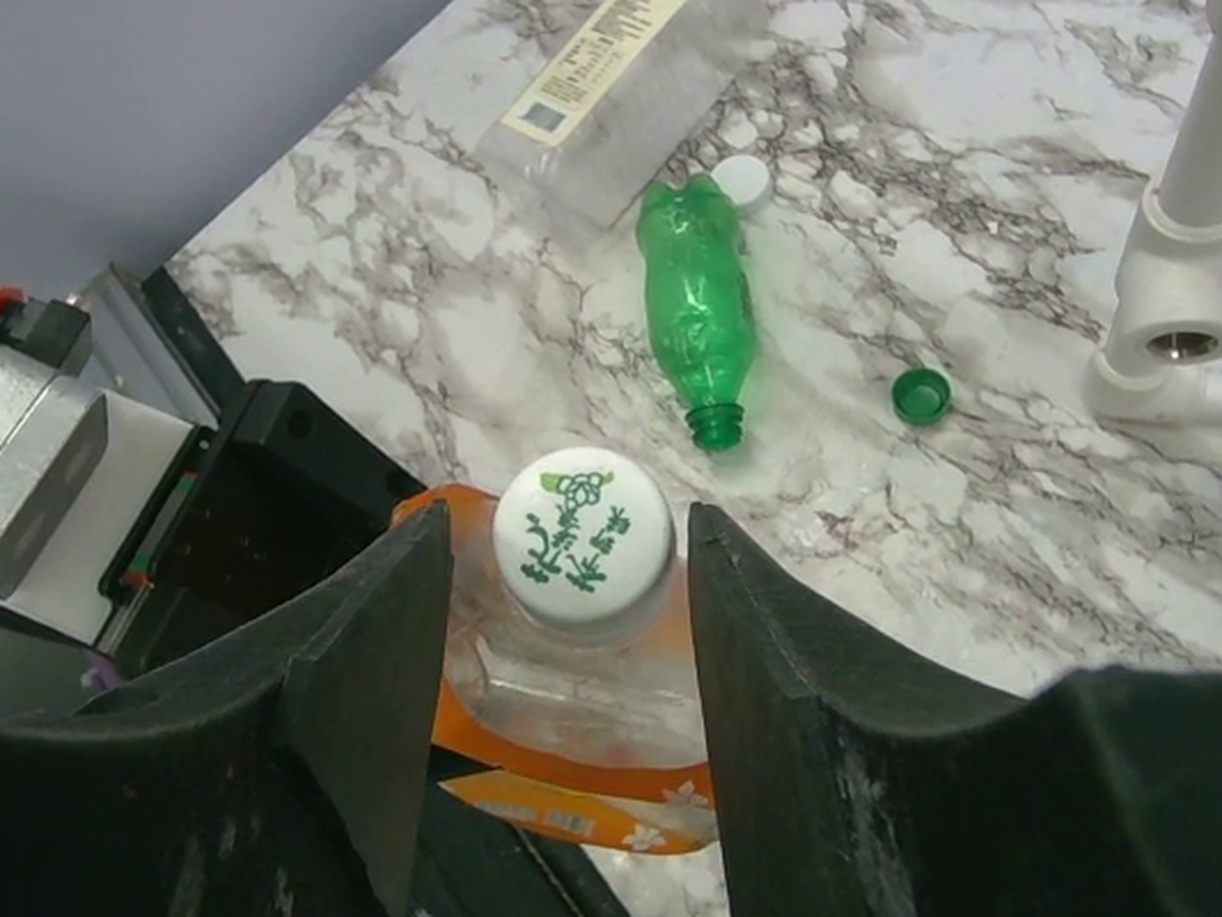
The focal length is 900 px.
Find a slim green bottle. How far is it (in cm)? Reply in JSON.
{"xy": [698, 301], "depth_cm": 49.1}
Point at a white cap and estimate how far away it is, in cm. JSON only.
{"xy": [581, 523], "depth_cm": 14.2}
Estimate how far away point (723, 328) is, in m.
0.486
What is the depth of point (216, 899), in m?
0.064
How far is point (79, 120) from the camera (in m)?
0.642
